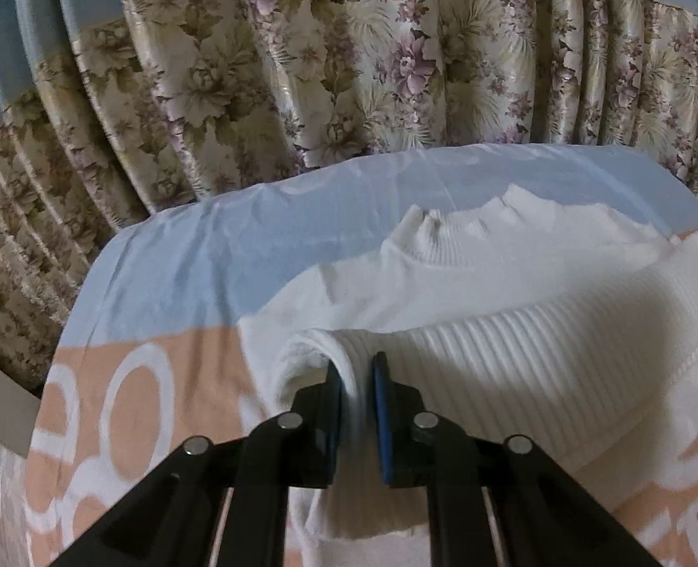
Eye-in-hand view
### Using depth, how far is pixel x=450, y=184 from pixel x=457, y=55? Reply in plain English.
I'd say 382 mm.

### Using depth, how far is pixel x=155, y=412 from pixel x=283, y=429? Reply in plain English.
I'd say 206 mm.

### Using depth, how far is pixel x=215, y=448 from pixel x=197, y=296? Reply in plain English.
I'd say 246 mm.

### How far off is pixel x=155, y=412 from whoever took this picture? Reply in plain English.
Depth: 202 mm.

